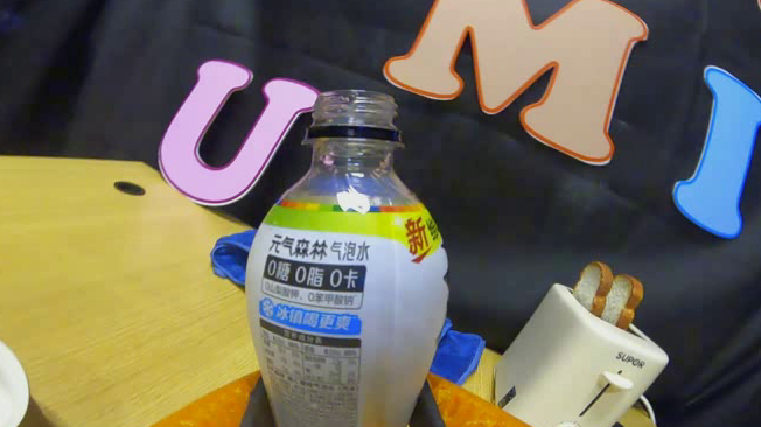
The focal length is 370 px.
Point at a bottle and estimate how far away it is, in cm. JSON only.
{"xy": [344, 274], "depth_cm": 8.8}
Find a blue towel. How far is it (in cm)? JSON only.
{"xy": [459, 348], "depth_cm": 46.4}
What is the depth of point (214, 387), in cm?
27.0
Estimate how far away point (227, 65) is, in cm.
67.0
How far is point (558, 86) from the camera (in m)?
0.463
